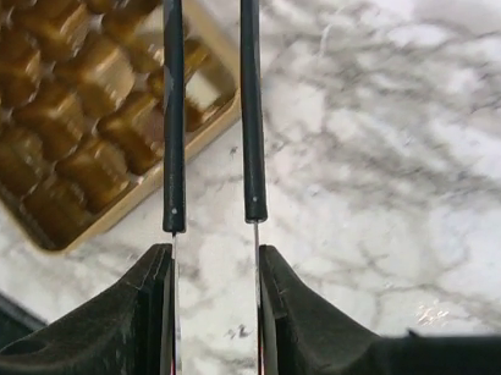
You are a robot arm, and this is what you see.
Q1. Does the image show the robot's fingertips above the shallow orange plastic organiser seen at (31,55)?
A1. No.

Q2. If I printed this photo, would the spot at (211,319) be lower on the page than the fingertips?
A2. Yes.

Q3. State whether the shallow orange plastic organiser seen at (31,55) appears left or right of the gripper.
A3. Looks like left.

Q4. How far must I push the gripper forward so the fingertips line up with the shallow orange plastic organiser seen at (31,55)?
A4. Looks like 202 mm.

